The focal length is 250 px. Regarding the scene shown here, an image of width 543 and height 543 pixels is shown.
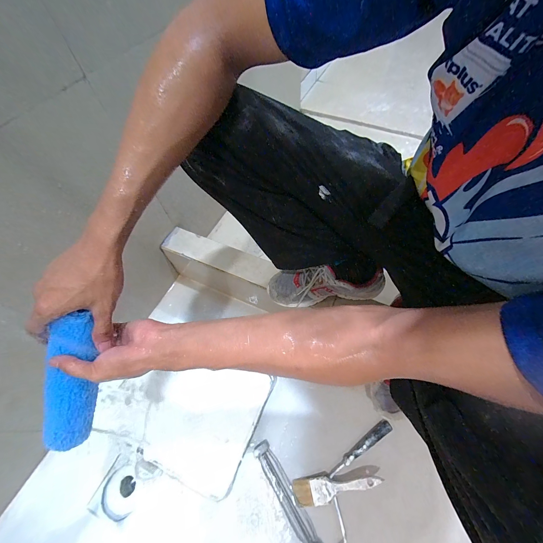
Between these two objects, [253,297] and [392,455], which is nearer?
[392,455]

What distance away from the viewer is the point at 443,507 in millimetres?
556

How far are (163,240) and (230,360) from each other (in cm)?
57.5

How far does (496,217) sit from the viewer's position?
0.695 feet

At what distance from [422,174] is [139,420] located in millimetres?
784

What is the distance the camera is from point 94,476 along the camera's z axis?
62.1 cm

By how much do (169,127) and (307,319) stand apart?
10.59 inches

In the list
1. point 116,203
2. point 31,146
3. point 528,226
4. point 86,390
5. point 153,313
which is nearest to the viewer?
point 528,226

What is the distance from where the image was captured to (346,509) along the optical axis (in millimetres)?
572

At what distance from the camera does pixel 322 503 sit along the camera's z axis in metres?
0.563

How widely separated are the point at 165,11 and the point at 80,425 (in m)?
0.689

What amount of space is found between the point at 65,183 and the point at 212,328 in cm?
42.5

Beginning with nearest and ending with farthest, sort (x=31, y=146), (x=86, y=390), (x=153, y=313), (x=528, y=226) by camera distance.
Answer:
1. (x=528, y=226)
2. (x=86, y=390)
3. (x=31, y=146)
4. (x=153, y=313)

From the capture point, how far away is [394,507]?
568 mm

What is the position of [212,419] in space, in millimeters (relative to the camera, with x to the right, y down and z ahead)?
(-145, 366, 626)

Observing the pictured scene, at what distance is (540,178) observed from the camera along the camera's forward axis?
177 mm

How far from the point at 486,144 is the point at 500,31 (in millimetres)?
89

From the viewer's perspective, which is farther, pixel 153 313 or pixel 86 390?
pixel 153 313

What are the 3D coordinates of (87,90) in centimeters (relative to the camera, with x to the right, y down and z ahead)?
(-32.1, -31.5, 45.2)

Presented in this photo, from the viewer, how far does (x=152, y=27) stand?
0.495 meters

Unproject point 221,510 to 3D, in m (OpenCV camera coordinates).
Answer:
(-0.115, 0.551, 0.583)

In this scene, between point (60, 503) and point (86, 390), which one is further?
point (60, 503)

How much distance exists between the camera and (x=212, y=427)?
2.014ft
